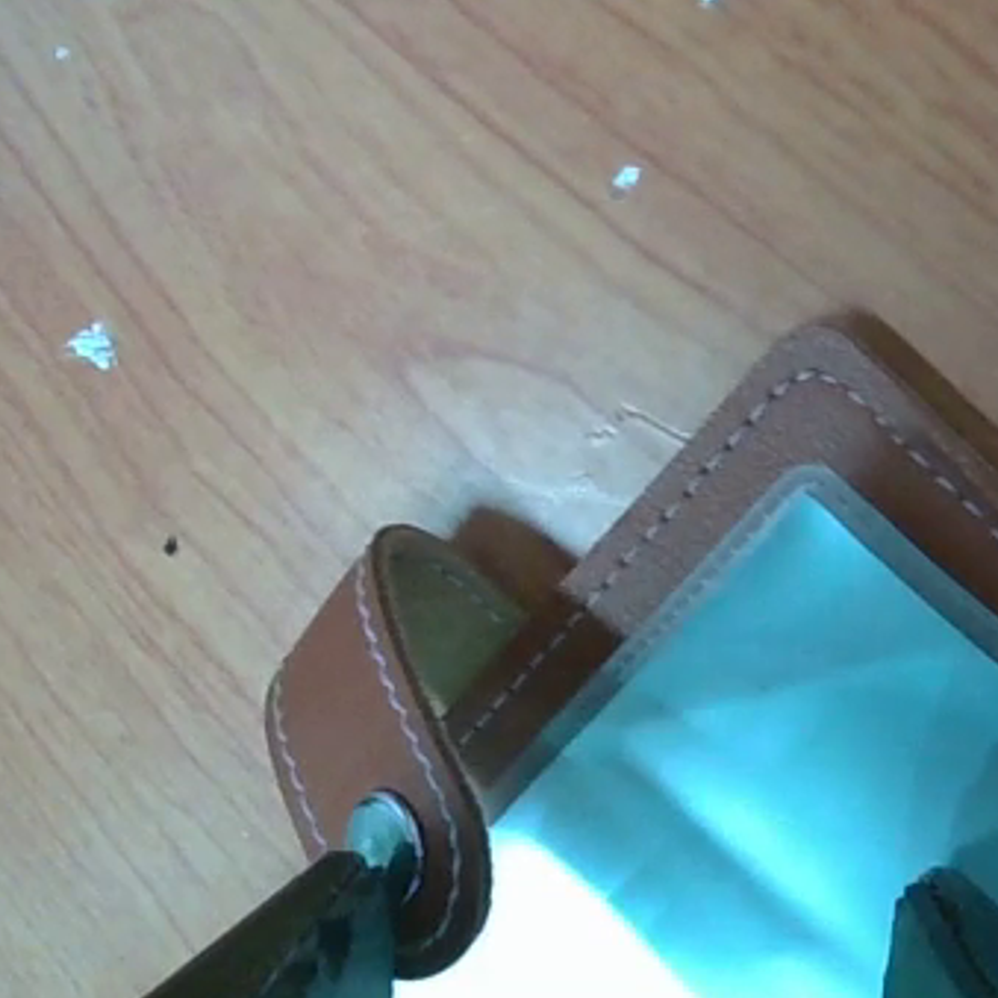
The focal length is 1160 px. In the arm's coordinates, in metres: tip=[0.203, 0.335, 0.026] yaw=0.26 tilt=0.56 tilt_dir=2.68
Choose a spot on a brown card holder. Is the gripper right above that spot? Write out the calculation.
Brown card holder: pixel (357, 713)
Going straight down, the gripper lands at: (712, 851)
Error right in the picture ≈ -0.025 m
Error up in the picture ≈ 0.015 m
Picture right, in the arm's axes = (cos(yaw), sin(yaw)) = (cos(0.26), sin(0.26)) = (0.966, 0.257)
Picture up, in the arm's axes = (-sin(yaw), cos(yaw)) = (-0.257, 0.966)
Move = error right × picture right + error up × picture up = -0.025 × (0.966, 0.257) + 0.015 × (-0.257, 0.966) = (-0.028, 0.008) m
Target = tip + move = (0.203, 0.335) + (-0.028, 0.008) = (0.175, 0.343) m
Distance to move = √((-0.028)² + 0.008²) = 0.029 m
Lined up (within 0.02 m)? 0.029 ≥ 0.02, so no
